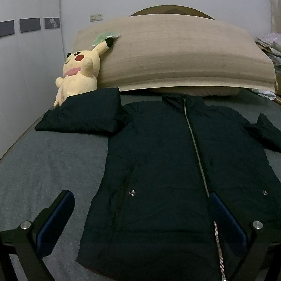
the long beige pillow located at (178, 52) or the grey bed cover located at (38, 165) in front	grey bed cover
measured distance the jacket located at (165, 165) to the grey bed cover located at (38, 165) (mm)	345
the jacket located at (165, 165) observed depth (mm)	359
